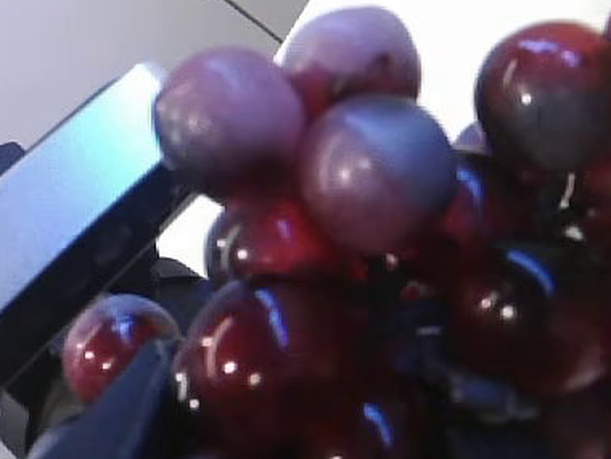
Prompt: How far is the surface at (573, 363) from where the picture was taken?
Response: 96 mm

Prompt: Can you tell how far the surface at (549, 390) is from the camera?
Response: 96 mm

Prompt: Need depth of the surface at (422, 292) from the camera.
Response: 103 mm

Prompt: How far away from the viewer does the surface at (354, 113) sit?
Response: 97 mm

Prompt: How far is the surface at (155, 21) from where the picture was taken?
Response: 1222 mm

